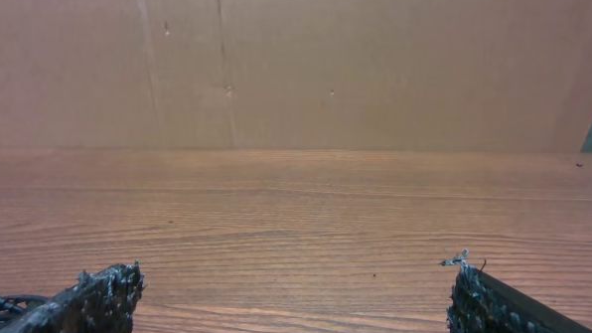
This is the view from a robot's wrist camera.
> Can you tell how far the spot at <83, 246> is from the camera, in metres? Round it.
0.39 m
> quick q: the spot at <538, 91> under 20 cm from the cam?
nope
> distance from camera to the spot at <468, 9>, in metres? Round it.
0.51 m
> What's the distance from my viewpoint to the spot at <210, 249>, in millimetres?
380 mm
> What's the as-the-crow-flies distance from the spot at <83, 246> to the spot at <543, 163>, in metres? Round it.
0.72 m
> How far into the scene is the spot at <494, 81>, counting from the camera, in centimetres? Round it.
55 cm
